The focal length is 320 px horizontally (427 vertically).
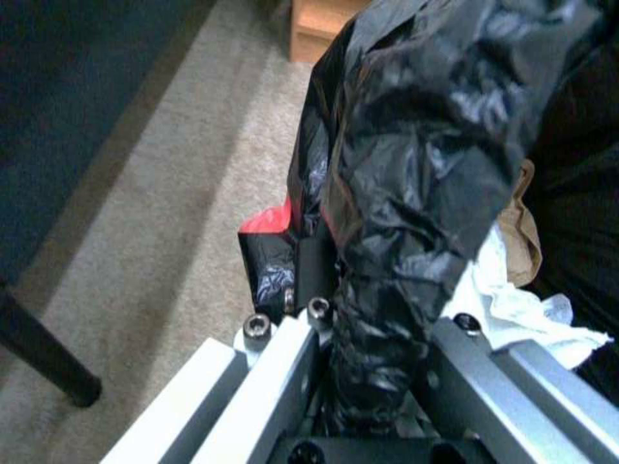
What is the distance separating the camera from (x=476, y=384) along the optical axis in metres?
0.072

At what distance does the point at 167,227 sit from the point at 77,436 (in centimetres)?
22.7

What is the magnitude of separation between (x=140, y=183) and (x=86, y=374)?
0.249 m

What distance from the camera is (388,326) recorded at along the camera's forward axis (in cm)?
7.0

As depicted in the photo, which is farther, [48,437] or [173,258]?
[173,258]

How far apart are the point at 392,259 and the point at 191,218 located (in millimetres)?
476

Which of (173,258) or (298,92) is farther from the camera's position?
(298,92)

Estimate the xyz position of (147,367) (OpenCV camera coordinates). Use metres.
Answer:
(-0.200, 0.127, 0.389)

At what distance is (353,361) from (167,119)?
61.0 centimetres

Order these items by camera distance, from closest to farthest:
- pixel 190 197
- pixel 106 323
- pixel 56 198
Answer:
1. pixel 56 198
2. pixel 106 323
3. pixel 190 197

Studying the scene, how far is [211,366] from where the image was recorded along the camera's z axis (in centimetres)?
7.8

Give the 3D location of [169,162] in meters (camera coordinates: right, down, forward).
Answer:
(-0.240, -0.089, 0.544)

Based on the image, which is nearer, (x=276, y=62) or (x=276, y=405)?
(x=276, y=405)

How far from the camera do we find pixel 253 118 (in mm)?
615

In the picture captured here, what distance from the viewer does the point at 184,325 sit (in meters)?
0.419

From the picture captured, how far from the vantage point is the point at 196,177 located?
0.535m

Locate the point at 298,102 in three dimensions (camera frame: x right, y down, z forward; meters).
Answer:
(-0.021, -0.201, 0.654)

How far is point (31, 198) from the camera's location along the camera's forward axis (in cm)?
21.9

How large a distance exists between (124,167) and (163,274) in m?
0.182

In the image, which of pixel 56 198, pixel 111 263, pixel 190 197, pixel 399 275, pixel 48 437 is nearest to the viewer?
pixel 399 275

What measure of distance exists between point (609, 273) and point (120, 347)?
1.578 feet

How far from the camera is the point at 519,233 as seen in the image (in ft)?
0.754

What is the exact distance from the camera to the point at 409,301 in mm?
66
